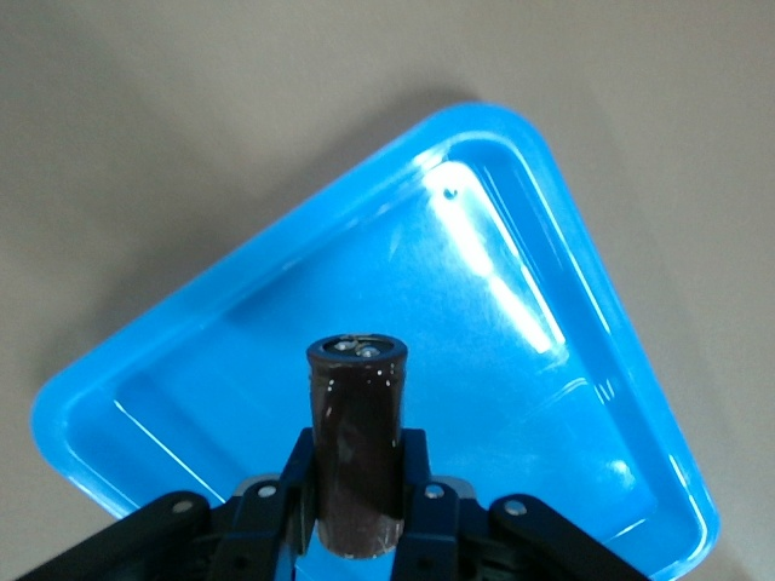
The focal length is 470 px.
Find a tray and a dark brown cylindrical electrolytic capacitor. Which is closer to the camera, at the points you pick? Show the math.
Tray: at (451, 247), depth: about 22.9 cm
Dark brown cylindrical electrolytic capacitor: at (356, 368), depth: about 12.6 cm
Depths: 12.6 < 22.9
Answer: dark brown cylindrical electrolytic capacitor
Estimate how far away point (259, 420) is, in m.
0.250
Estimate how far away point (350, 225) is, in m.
0.219
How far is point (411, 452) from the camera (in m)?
0.143
